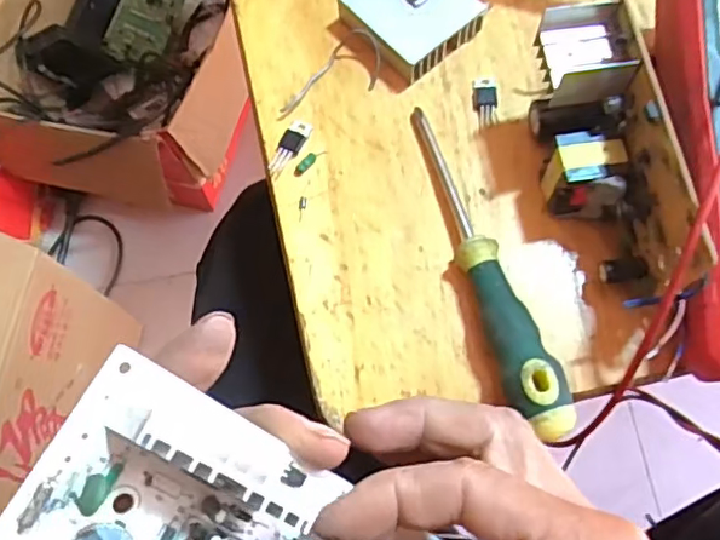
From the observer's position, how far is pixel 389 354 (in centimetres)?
29.4

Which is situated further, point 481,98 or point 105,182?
point 105,182

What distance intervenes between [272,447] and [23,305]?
1.516ft

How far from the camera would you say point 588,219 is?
305 millimetres

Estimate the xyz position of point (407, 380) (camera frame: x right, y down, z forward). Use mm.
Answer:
(19, 46, 290)

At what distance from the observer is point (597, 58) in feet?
0.91

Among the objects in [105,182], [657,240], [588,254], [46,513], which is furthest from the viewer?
[105,182]

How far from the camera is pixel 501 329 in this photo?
27.2 cm

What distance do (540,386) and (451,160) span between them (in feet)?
0.38

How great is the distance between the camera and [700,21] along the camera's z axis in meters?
0.27

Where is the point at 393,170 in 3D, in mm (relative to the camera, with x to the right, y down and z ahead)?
(15, -45, 321)

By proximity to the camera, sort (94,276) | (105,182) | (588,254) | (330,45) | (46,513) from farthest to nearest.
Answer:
(94,276) > (105,182) > (330,45) > (588,254) > (46,513)

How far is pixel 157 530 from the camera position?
0.20m

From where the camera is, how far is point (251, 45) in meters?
0.35

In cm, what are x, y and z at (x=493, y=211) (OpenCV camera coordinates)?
(5.9, -2.6, 31.3)

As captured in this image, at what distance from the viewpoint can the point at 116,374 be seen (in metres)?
0.20

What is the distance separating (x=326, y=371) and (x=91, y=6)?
32.31 inches

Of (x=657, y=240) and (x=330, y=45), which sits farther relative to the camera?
(x=330, y=45)

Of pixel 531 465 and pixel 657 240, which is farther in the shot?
pixel 657 240

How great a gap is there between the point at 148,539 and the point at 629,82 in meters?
0.23

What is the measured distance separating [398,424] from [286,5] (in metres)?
0.22

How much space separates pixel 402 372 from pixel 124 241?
0.72m

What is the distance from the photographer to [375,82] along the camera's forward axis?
0.34 metres
